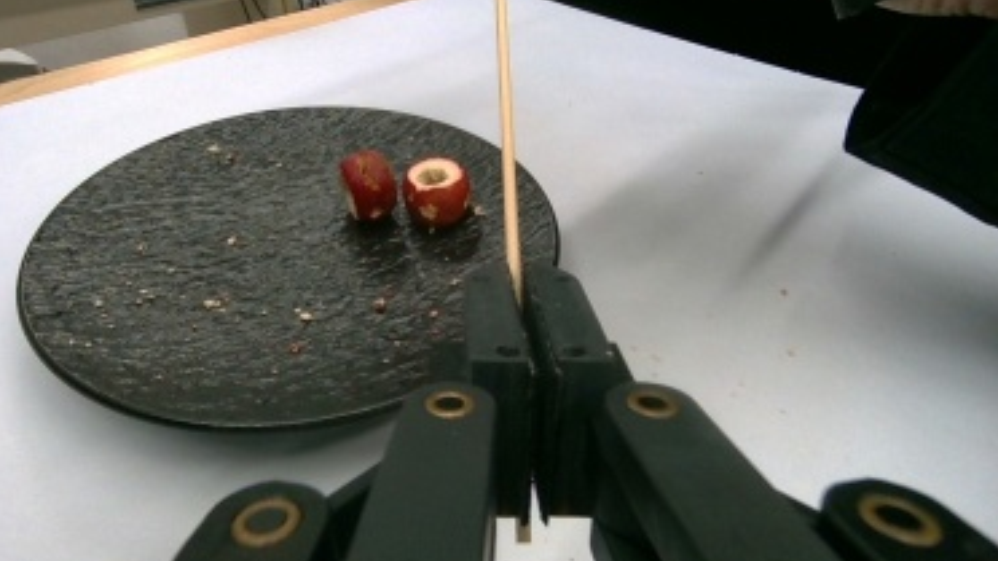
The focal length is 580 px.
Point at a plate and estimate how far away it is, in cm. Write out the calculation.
Position in the image: (229, 312)
Opposite edges: (22, 268), (468, 268)
Apparent span = 468 − 22 = 446 px
Real span ≈ 16.4 cm
Depth = focal length × real span ÷ apparent span = 580 × 16.4 ÷ 446 = 21.3 cm
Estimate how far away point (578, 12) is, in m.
0.54
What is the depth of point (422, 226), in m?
0.26
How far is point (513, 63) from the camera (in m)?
0.44
